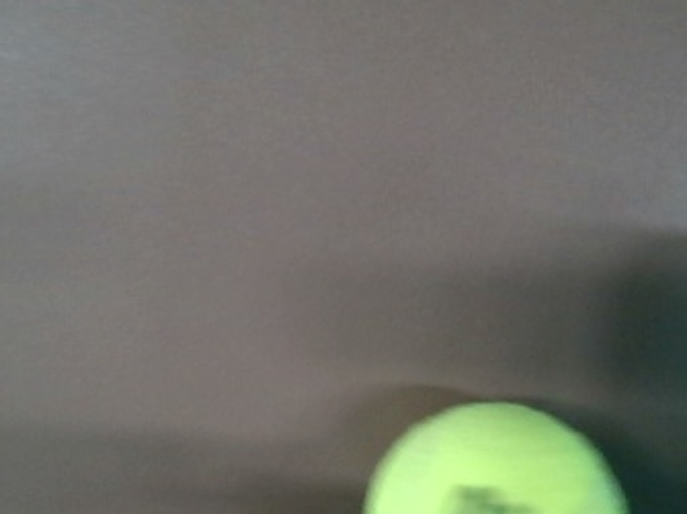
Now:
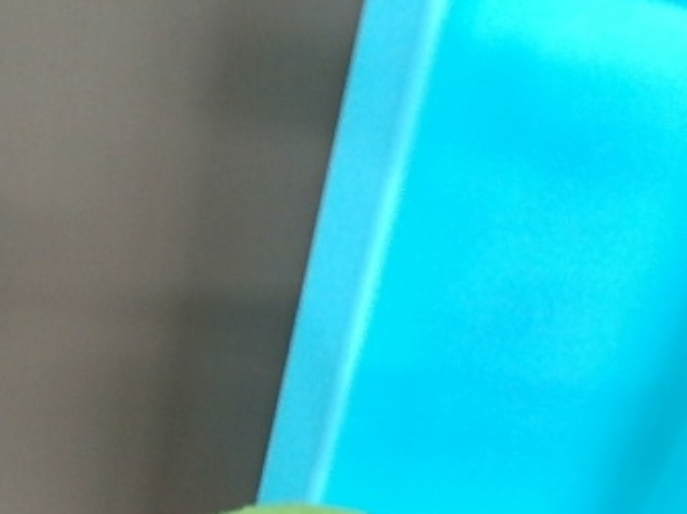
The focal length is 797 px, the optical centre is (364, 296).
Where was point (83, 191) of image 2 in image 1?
hidden
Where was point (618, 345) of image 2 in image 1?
out of view
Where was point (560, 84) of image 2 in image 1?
out of view
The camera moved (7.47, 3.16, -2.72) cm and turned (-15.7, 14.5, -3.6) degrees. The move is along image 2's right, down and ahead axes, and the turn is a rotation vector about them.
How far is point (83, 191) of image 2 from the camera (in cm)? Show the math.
Match in image 1: hidden, so can't triangulate
Depth ≈ 28.3 cm
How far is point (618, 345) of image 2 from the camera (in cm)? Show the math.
Match in image 1: out of view, so can't triangulate
Depth ≈ 38.1 cm
